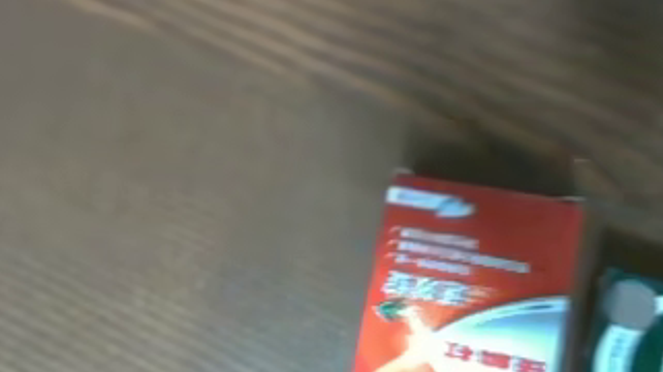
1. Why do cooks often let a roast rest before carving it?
Resting lets the juices settle so that less of them runs out when the meat is cut.
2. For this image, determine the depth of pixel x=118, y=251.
29.6 cm
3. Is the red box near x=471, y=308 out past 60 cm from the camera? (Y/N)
N
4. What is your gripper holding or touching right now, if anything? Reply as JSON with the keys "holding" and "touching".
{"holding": null, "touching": null}
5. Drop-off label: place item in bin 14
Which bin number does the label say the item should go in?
The label says it should go in bin 14.
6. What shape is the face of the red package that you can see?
It looks rectangular, though its lower part is out of view.
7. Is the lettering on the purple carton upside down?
The lettering does look upside down, but the carton is red rather than purple.
